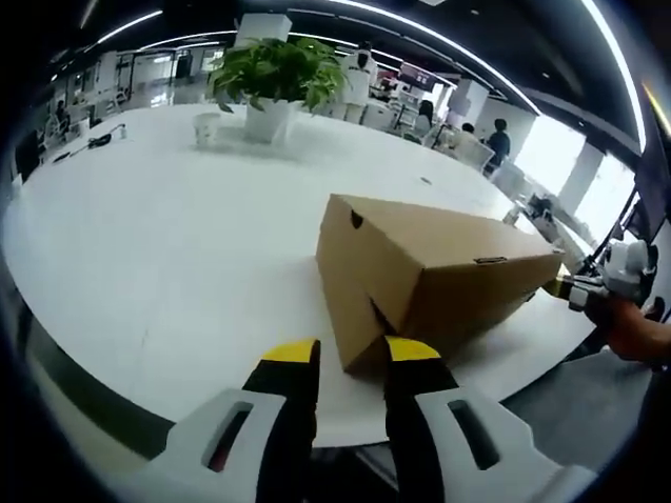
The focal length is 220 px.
Between the white round table located at (x=156, y=252) and the brown cardboard shoe box located at (x=440, y=273), the nearer to the camera turns out to be the brown cardboard shoe box.
Depth-wise, of the spot at (x=377, y=313) and the spot at (x=502, y=82), the nearer is the spot at (x=377, y=313).
The range from the camera to the spot at (x=279, y=84) is 40.1 cm.
